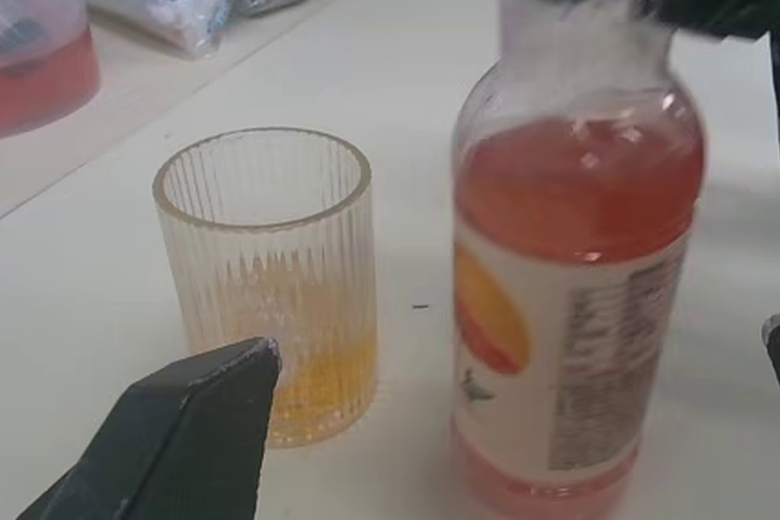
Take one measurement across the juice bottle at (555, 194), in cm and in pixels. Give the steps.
True size ≈ 5.9 cm
Opposite edges: (454, 194), (696, 195)
Size in pixels = √((696 − 454)² + (195 − 194)²) = 242 px
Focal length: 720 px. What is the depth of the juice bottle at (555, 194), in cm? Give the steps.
Distance = focal length × true size / size in pixels = 720 × 5.9 / 242 = 17.6 cm
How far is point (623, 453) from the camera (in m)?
0.217
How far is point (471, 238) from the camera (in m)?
0.180
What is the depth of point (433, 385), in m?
0.284
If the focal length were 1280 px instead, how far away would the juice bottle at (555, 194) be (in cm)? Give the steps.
Distance = focal length × true size / size in pixels = 1280 × 5.9 / 242 = 31.2 cm
